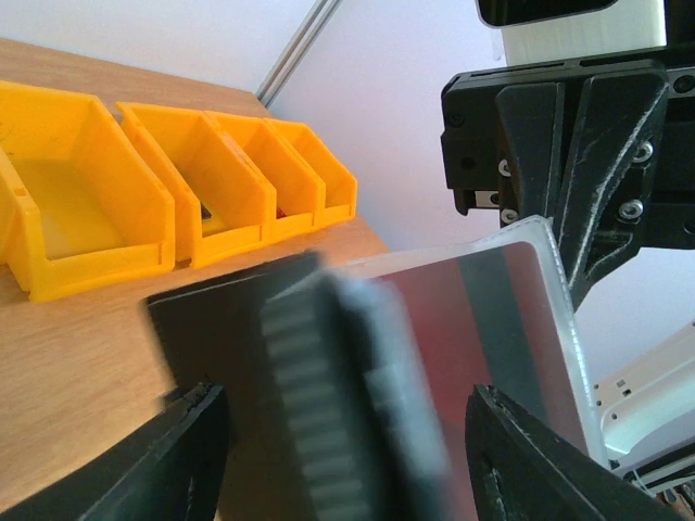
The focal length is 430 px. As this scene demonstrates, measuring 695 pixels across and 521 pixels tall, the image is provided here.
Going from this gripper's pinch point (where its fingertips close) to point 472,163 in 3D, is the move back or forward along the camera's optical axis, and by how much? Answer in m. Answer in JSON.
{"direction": "forward", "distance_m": 0.081}

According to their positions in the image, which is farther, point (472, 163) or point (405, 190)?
point (405, 190)

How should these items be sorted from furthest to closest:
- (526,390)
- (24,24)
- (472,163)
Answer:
(24,24)
(472,163)
(526,390)

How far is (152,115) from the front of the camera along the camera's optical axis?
456mm

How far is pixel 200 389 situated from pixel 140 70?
0.706 m

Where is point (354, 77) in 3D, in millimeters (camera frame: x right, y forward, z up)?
(20, 820, 348)

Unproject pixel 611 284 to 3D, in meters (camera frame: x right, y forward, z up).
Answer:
(0.443, 0.698, -0.046)

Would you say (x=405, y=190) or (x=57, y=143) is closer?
(x=57, y=143)

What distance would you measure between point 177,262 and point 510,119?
1.243ft

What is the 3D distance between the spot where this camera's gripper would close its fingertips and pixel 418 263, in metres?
0.036

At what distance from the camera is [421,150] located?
790 millimetres

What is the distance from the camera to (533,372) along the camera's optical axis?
0.099 meters

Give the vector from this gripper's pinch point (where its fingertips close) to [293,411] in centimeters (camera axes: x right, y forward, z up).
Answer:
(-1.1, -0.6, 0.1)

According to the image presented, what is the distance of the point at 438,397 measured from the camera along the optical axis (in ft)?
0.314

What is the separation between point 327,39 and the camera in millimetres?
829

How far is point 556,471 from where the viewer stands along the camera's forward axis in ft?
0.192

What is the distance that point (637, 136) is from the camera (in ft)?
0.390

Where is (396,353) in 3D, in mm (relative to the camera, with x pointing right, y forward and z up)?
(11, 92, -21)

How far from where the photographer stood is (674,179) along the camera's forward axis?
0.477ft

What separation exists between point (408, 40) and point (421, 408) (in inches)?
31.45

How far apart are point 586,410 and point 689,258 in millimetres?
726

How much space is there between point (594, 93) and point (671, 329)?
724mm

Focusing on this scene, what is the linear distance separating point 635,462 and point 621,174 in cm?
83.1

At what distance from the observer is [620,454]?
1.384 feet

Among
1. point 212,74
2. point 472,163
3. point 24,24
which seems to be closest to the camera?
point 472,163

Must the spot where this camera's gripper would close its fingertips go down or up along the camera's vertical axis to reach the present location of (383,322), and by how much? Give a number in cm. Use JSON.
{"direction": "up", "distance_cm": 2.0}

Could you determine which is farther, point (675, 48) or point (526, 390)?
point (675, 48)
